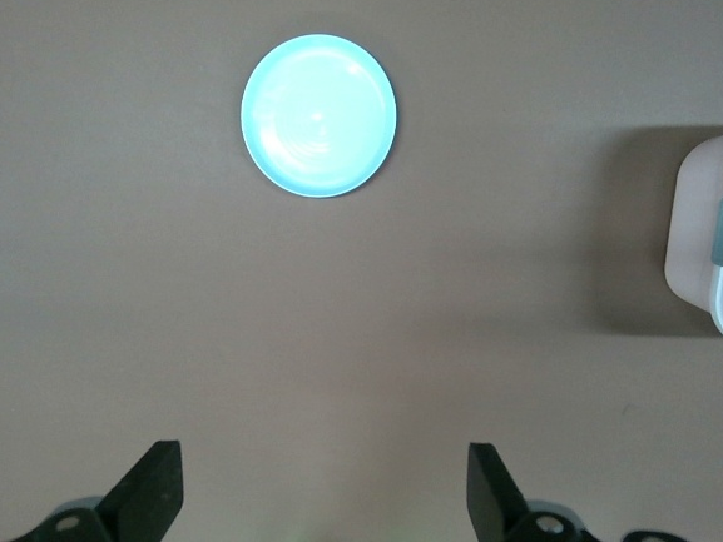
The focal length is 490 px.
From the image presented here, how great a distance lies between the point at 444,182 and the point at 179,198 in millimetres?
335

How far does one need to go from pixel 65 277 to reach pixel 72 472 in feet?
0.972

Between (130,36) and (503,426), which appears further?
(503,426)

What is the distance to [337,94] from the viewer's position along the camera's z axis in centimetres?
58.4

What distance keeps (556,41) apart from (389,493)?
623 mm

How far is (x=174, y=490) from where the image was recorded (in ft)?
0.475

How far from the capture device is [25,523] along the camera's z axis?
0.717m

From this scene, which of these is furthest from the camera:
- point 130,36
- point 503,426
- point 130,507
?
point 503,426

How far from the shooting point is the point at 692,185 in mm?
543

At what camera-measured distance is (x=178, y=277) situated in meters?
0.639

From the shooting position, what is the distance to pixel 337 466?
67.6 centimetres

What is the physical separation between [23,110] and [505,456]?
779 millimetres

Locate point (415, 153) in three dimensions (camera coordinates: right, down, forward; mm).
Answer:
(66, -143, 599)

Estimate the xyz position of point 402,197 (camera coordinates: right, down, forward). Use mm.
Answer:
(51, -91, 609)

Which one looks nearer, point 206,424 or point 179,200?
point 179,200

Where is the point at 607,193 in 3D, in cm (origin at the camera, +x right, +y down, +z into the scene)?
(30.0, -9.5, 59.7)

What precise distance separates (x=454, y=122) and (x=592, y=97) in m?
0.163

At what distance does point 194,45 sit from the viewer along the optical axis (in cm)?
58.8

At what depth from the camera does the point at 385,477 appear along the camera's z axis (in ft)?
2.219

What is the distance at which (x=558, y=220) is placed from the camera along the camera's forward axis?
0.606 m

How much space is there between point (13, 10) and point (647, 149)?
783mm

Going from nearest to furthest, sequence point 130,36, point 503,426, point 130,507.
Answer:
point 130,507, point 130,36, point 503,426
